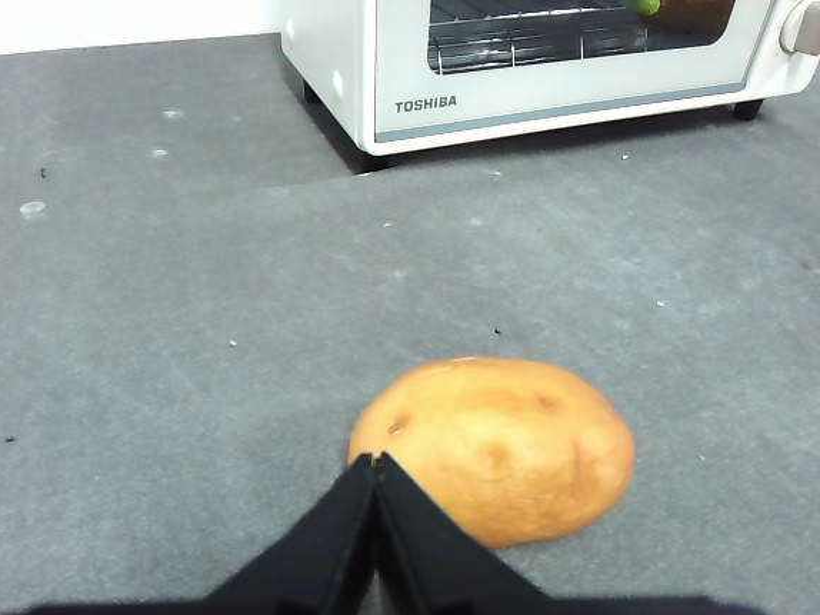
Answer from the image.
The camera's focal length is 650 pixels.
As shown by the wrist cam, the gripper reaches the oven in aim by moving up.
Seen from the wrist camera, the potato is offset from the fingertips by 3.5 cm to the right.
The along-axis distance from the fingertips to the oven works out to 34.9 cm.
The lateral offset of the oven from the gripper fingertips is 10.2 cm to the right.
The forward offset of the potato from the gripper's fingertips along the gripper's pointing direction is 6.4 cm.
